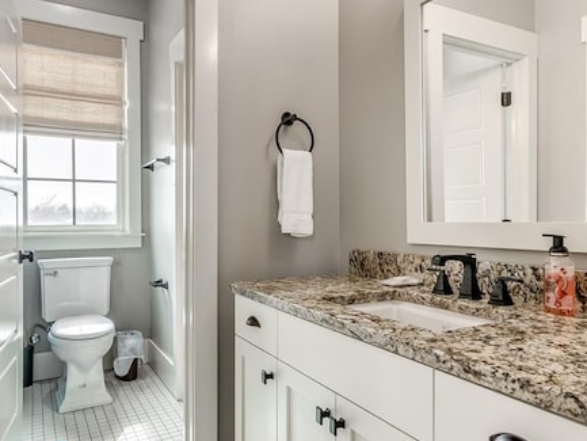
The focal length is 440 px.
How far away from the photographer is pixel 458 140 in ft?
4.83

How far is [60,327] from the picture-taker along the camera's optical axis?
2.57m

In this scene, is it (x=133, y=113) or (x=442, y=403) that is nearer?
(x=442, y=403)

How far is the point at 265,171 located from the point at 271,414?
921 mm

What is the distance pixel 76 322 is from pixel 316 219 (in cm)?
169

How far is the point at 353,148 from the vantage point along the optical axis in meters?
1.93

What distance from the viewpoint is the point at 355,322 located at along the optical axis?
3.33 ft

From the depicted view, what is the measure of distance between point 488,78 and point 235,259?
1.09 m

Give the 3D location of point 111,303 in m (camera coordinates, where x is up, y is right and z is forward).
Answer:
(-0.59, -1.31, 3.16)

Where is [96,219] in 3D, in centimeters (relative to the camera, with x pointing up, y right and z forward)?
(1, -143, 319)

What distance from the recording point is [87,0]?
3041 mm

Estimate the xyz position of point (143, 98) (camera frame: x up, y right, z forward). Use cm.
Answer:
(92, -113, 329)

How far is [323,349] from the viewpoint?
113 cm

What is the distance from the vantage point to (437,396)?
0.81 m

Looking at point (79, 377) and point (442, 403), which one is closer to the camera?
point (442, 403)

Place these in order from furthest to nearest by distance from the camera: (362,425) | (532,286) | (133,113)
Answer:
(133,113), (532,286), (362,425)

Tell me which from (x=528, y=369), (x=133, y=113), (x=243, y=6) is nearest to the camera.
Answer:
(x=528, y=369)

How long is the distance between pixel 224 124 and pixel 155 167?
1564 millimetres

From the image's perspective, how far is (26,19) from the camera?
112 inches

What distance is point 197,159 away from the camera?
5.40 feet

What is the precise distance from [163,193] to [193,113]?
1.41 metres

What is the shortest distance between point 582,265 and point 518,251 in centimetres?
18

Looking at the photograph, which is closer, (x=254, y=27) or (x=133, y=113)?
(x=254, y=27)
